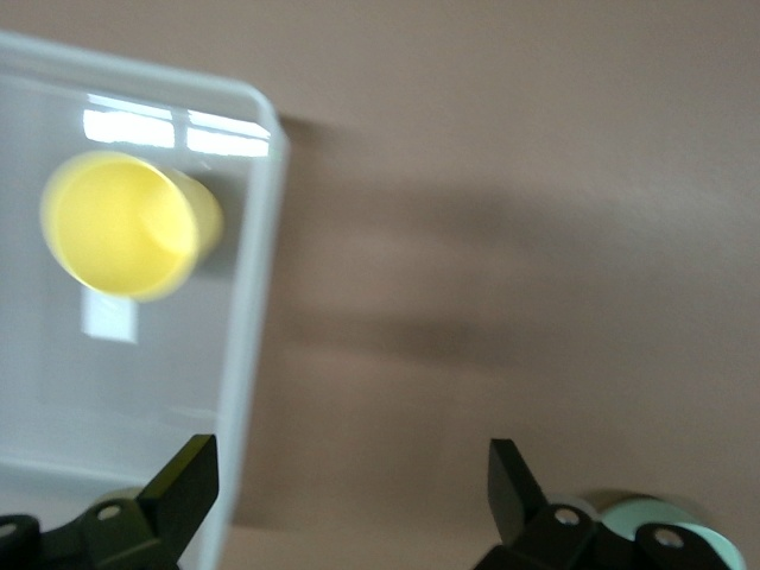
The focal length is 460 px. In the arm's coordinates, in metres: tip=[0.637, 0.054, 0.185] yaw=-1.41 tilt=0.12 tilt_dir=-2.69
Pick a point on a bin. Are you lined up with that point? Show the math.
Bin: pixel (255, 297)
Spot straight below the gripper: (361, 323)
Offset right in the picture ≈ -0.079 m
Offset up in the picture ≈ 0.022 m
Picture right, in the arm's axes = (cos(yaw), sin(yaw)) = (cos(-1.41), sin(-1.41)) = (0.160, -0.987)
Picture up, in the arm's axes = (-sin(yaw), cos(yaw)) = (0.987, 0.160)
Move = offset right × picture right + offset up × picture up = -0.079 × (0.160, -0.987) + 0.022 × (0.987, 0.160) = (0.009, 0.081) m
Target = tip + move = (0.637, 0.054) + (0.009, 0.081) = (0.646, 0.135) m
Length of the move = √(0.009² + 0.081²) = 0.081 m
Lined up (within 0.02 m)? 0.081 ≥ 0.02, so no
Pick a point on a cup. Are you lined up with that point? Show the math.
Cup: pixel (125, 223)
Spot straight below the gripper: (361, 323)
Offset right in the picture ≈ -0.149 m
Offset up in the picture ≈ 0.080 m
Picture right, in the arm's axes = (cos(yaw), sin(yaw)) = (cos(-1.41), sin(-1.41)) = (0.160, -0.987)
Picture up, in the arm's axes = (-sin(yaw), cos(yaw)) = (0.987, 0.160)
Move = offset right × picture right + offset up × picture up = -0.149 × (0.160, -0.987) + 0.080 × (0.987, 0.160) = (0.055, 0.160) m
Target = tip + move = (0.637, 0.054) + (0.055, 0.160) = (0.692, 0.214) m
Length of the move = √(0.055² + 0.160²) = 0.169 m
Lined up (within 0.02 m)? 0.169 ≥ 0.02, so no
